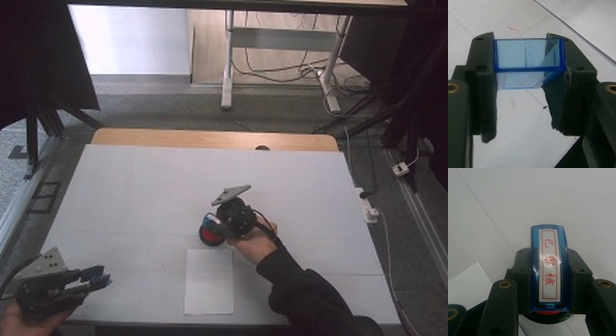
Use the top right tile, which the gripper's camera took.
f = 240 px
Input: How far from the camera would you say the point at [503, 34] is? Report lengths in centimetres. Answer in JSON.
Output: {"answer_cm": 24.0}
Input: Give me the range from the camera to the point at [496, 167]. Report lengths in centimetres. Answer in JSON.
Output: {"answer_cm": 17.8}
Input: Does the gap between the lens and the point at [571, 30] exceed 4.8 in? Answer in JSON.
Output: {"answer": true}
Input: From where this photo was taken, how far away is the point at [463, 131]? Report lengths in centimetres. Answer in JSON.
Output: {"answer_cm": 6.1}
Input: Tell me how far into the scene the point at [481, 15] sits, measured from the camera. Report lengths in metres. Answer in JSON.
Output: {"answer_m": 0.243}
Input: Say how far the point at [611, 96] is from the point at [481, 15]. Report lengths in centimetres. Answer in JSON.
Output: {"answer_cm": 19.5}
